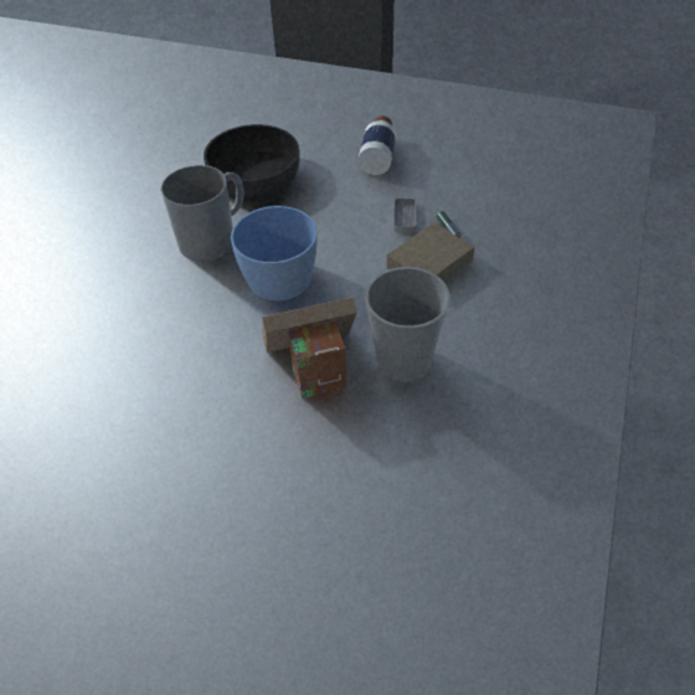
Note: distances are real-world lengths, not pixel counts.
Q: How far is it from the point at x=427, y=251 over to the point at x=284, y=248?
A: 192 millimetres
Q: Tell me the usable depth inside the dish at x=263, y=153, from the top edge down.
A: 41 millimetres
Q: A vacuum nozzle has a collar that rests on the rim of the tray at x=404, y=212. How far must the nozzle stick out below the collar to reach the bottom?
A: 8 millimetres
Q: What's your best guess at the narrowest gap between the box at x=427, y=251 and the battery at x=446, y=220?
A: 9 millimetres
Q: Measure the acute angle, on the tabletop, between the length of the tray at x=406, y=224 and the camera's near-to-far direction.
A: 5°
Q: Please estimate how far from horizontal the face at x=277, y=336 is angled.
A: 64°
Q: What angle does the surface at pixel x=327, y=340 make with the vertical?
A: 90°
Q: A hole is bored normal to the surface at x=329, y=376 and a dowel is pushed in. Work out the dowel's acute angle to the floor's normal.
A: 90°
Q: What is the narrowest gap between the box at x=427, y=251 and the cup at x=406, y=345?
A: 77 millimetres
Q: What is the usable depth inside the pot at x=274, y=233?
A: 73 millimetres
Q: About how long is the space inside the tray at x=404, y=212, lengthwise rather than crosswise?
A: 61 millimetres
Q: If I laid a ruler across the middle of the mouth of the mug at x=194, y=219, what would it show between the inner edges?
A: 81 millimetres
